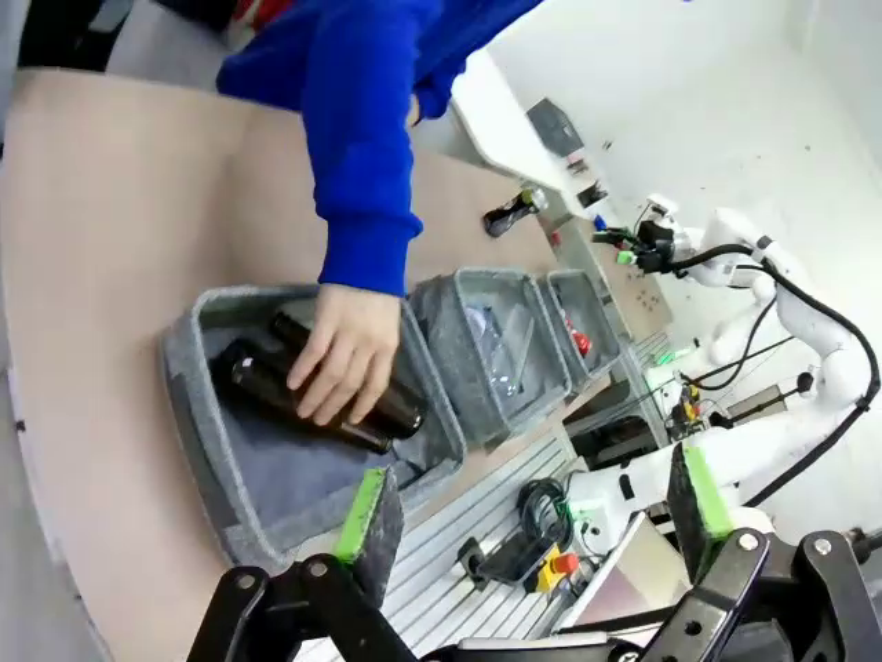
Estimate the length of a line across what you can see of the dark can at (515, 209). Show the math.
Actual size ≈ 13.5 cm
Opposite edges: (485, 227), (543, 194)
Size in pixels = √((543 - 485)² + (227 - 194)²) = 67 px
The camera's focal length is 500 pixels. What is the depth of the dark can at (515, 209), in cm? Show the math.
Depth = focal length × actual size / size in pixels = 500 × 13.5 / 67 = 100.7 cm
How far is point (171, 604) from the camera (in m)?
0.310
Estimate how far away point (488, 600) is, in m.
0.770
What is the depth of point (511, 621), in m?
0.785
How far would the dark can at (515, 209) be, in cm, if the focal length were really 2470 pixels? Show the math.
Depth = focal length × actual size / size in pixels = 2470 × 13.5 / 67 = 497.7 cm
